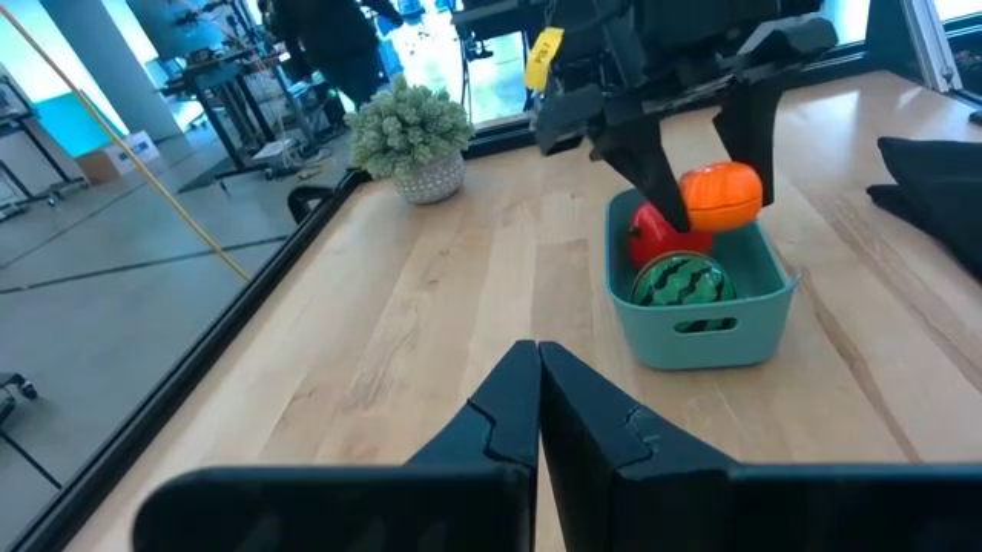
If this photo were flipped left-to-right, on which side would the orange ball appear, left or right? left
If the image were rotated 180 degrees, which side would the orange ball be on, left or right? left
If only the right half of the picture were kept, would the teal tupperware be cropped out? no
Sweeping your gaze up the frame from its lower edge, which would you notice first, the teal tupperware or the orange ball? the teal tupperware
